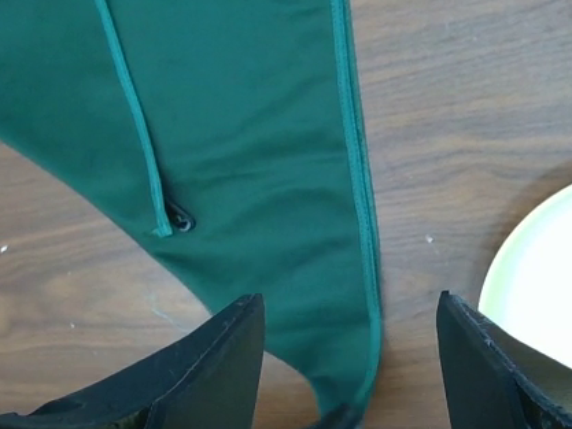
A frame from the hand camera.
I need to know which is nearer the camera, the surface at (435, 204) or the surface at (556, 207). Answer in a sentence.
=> The surface at (556, 207) is closer to the camera.
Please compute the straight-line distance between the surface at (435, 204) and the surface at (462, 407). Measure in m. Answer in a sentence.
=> The distance is about 0.253 m.
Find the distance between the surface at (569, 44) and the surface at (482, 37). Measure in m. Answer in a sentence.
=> I get 0.051 m.
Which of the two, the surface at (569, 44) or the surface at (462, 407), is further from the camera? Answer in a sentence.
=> The surface at (569, 44) is farther.
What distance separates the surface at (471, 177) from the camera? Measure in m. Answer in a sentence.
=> It's 0.335 m away.
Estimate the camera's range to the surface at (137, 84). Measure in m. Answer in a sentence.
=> I'd estimate 0.411 m.
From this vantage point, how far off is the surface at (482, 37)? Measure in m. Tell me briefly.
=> Depth: 0.318 m.
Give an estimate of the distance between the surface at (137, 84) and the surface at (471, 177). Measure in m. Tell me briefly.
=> Roughly 0.247 m in a straight line.
